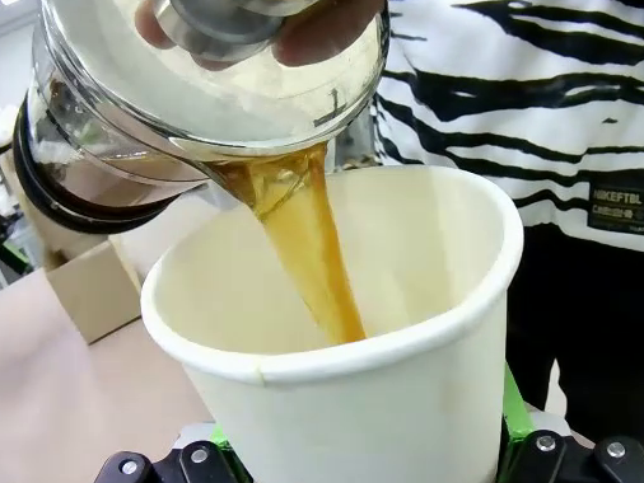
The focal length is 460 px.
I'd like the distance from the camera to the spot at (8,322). It's about 575 millimetres away.
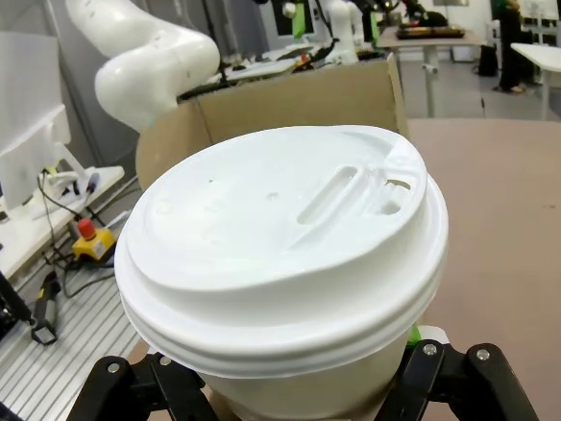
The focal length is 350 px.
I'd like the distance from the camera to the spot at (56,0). It's about 2224 millimetres away.
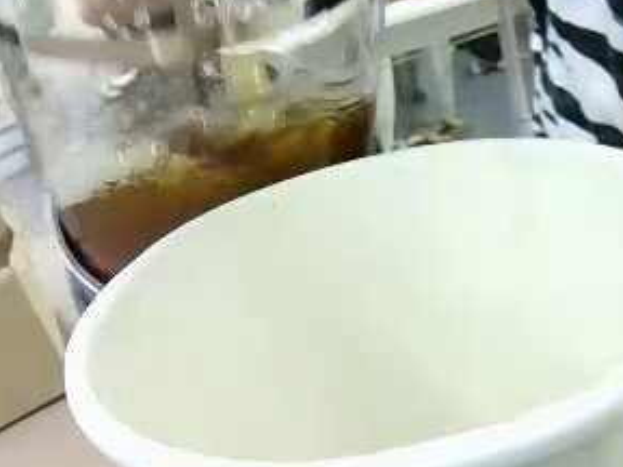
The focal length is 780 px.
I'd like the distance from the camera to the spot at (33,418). It's about 477 millimetres away.
